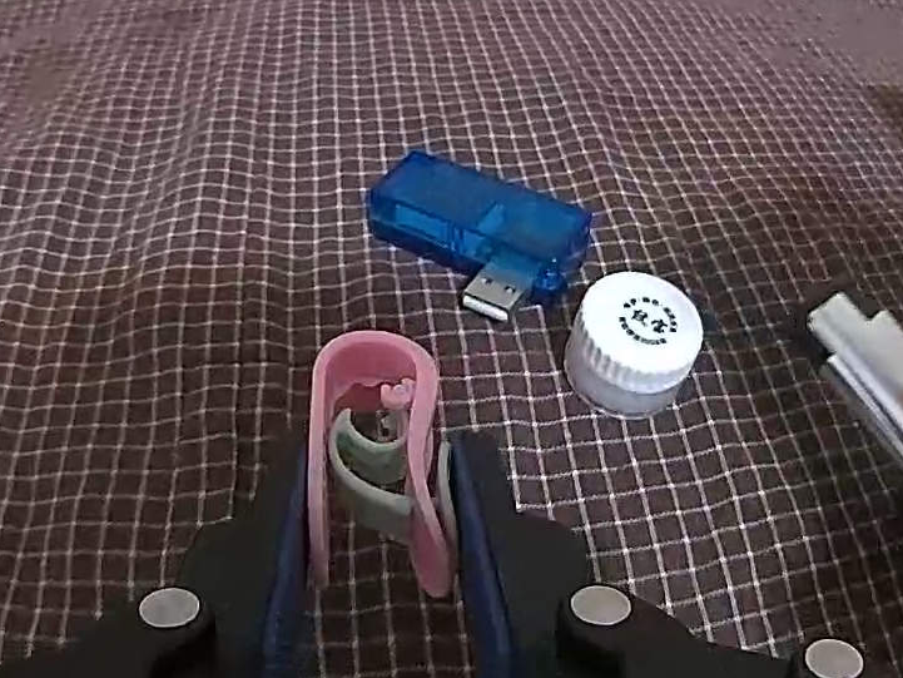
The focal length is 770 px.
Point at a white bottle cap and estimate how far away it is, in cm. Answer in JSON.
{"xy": [630, 342], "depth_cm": 14.5}
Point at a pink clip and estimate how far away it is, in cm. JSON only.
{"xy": [377, 411], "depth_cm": 12.9}
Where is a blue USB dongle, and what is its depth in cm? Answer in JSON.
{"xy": [477, 229], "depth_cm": 17.8}
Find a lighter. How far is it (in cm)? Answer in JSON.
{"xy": [884, 374], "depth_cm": 12.0}
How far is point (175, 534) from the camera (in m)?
0.138
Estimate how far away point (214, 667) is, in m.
0.072
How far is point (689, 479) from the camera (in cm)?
14.3
